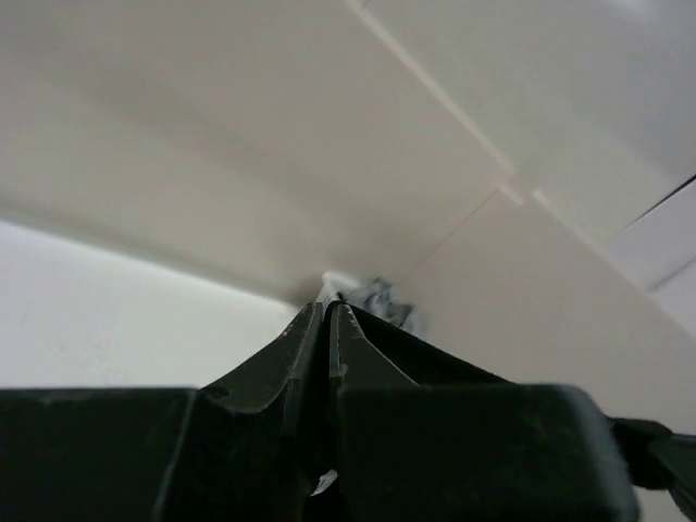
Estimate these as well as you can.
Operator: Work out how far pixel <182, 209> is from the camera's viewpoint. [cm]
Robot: around 74.1 cm
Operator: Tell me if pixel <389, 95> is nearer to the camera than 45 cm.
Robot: no
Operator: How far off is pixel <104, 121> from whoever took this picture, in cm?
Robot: around 59.7 cm
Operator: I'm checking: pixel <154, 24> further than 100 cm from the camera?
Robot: no
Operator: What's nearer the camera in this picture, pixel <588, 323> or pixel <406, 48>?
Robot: pixel <406, 48>
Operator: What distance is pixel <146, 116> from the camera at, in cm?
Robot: around 61.2 cm
